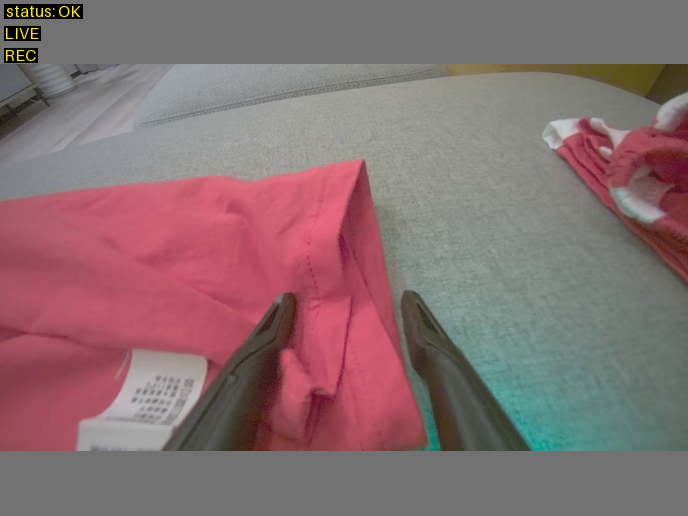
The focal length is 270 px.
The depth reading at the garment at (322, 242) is 10 centimetres.
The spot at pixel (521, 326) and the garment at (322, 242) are 8 centimetres apart.
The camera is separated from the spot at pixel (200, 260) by 11 centimetres.
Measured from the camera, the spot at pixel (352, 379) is 8 centimetres away.
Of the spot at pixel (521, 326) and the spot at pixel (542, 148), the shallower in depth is the spot at pixel (521, 326).
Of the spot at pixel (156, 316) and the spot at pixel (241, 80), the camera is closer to the spot at pixel (156, 316).
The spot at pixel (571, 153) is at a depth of 14 centimetres.
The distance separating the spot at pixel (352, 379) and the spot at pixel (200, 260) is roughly 8 centimetres.
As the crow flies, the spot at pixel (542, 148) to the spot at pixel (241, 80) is 43 centimetres.
